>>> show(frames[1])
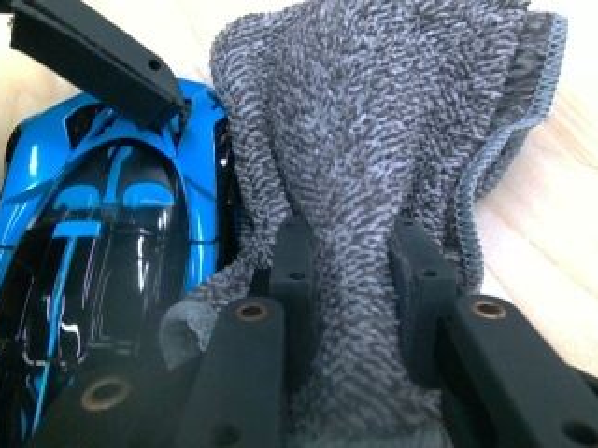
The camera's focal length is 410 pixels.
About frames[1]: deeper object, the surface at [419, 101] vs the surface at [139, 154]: The surface at [139, 154]
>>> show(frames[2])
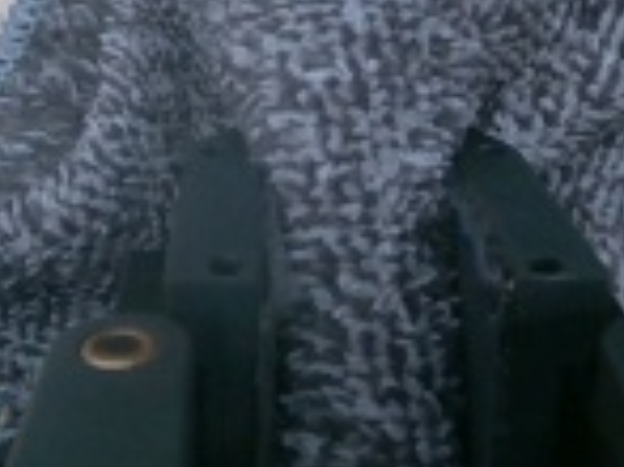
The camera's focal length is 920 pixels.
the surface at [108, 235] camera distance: 96mm
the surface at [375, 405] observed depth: 83mm
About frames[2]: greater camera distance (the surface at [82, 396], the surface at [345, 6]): The surface at [345, 6]
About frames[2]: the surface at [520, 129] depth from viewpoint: 95mm
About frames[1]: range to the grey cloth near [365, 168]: 79mm
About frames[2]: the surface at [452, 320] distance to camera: 86mm
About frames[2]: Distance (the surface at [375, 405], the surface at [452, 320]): 10mm
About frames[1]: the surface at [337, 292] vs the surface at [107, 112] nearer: The surface at [337, 292]
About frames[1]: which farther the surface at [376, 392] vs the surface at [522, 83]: The surface at [522, 83]
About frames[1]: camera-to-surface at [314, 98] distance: 85mm
